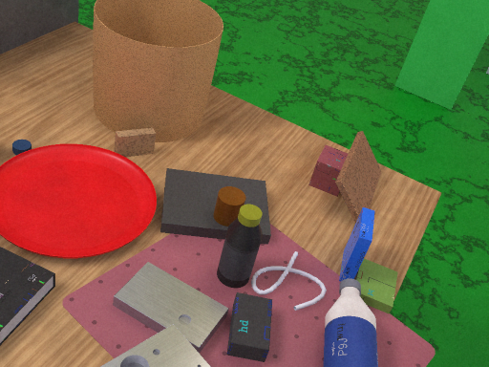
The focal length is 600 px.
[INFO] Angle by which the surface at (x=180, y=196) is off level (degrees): 0
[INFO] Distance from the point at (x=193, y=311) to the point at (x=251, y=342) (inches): 3.4
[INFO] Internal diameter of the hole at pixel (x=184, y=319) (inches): 0.6
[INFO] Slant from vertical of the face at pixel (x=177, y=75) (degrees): 1
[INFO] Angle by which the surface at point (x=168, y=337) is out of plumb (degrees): 90
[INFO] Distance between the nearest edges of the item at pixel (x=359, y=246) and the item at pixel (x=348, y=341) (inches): 1.3
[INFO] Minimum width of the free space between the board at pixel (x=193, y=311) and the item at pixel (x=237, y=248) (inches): 1.8
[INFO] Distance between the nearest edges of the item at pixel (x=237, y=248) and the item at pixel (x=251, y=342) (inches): 1.2
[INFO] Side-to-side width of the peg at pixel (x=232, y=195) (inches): 1.7
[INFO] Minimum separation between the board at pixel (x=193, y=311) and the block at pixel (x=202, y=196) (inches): 3.1
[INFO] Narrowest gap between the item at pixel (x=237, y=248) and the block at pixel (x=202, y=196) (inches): 1.8
